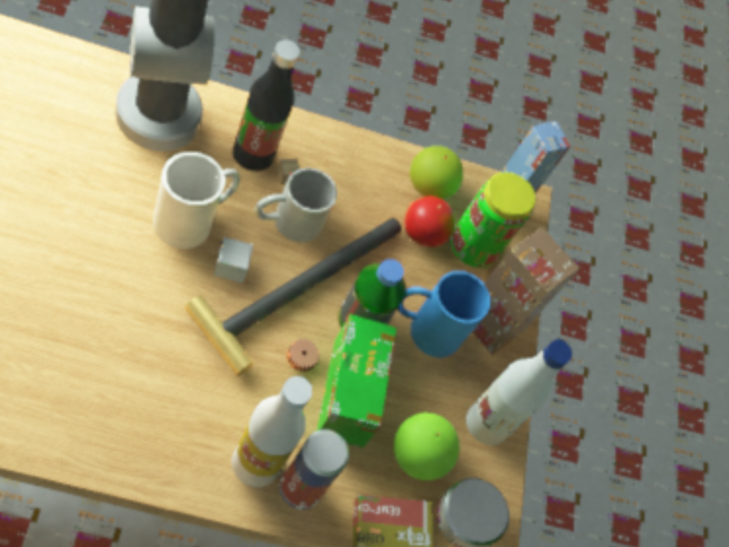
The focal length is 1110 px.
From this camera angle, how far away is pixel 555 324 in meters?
2.600

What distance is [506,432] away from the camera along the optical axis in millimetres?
1406

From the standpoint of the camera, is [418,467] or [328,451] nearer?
[328,451]

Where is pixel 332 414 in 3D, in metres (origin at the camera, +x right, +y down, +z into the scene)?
(-0.038, 0.167, 1.324)

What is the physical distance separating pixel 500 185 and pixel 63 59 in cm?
63.1

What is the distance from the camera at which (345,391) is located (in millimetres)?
1339

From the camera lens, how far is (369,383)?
135.2cm

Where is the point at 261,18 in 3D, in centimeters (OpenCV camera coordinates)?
(-26.0, -64.3, 279.8)

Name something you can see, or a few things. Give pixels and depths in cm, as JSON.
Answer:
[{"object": "hammer", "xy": [281, 297], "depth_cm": 143.8}, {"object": "can", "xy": [314, 469], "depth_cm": 122.7}, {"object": "bottle", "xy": [267, 110], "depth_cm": 142.7}]

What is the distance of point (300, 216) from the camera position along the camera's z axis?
1.458m

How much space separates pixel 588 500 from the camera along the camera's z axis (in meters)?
2.408

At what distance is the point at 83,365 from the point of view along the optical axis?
135.1 centimetres

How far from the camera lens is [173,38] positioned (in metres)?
1.360

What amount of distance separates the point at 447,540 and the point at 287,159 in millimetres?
554

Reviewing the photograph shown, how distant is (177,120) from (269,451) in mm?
512

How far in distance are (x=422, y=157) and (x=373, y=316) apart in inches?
10.96
